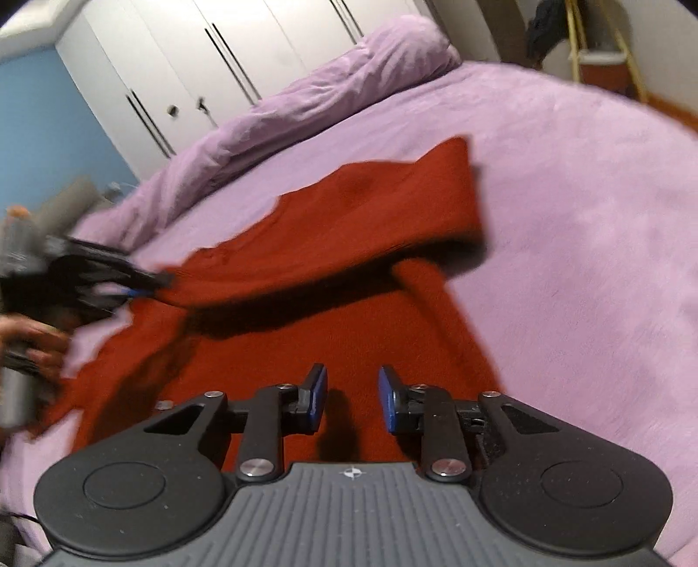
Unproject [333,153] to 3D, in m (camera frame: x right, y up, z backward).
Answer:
(-0.033, 0.249, -0.533)

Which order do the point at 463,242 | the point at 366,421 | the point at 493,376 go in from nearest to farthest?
the point at 493,376 → the point at 366,421 → the point at 463,242

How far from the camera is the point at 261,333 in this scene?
234mm

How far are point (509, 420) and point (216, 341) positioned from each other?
24.2cm

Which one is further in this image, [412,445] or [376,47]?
[376,47]

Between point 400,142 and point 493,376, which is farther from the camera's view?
point 400,142

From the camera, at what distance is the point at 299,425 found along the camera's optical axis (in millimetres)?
93

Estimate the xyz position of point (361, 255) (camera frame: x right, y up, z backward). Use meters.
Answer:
(0.006, 0.026, -0.209)

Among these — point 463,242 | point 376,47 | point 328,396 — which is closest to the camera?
point 328,396

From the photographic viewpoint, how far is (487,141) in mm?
304

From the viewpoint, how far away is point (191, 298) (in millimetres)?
258

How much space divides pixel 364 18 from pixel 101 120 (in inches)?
83.61

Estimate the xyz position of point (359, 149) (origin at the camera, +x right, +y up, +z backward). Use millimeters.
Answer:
(11, 229, -476)

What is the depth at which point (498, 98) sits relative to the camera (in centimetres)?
38.3

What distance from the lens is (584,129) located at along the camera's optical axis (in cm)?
23.7

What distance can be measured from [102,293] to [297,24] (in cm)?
212.0

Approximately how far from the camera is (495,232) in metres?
0.199

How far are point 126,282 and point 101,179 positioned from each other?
241.5 centimetres

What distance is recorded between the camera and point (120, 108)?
170.7cm

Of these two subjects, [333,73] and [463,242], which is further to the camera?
[333,73]

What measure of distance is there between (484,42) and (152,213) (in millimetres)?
3616

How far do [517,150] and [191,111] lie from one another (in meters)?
2.346

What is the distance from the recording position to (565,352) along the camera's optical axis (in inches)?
4.65
